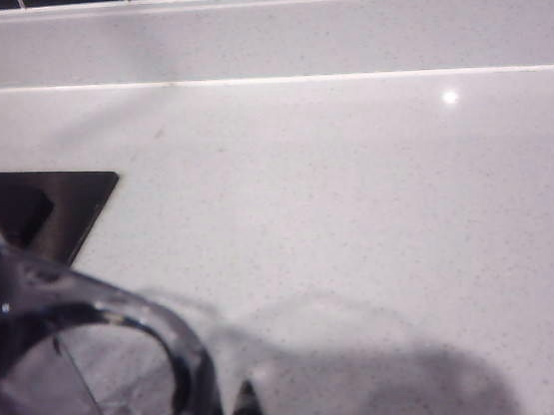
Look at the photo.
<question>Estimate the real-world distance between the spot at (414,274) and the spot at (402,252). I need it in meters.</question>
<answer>Straight line: 0.013 m.</answer>
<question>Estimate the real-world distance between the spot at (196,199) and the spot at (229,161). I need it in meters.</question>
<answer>Straight line: 0.035 m.</answer>
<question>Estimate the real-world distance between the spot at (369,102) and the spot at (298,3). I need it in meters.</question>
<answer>Straight line: 0.077 m.</answer>
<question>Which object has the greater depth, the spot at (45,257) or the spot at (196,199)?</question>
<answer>The spot at (196,199) is deeper.</answer>
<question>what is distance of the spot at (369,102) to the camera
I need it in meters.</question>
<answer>Maybe 0.294 m.</answer>
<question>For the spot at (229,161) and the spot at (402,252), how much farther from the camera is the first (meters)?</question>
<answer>Looks like 0.063 m.</answer>
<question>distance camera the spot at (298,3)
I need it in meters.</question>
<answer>The camera is 0.292 m from the spot at (298,3).</answer>
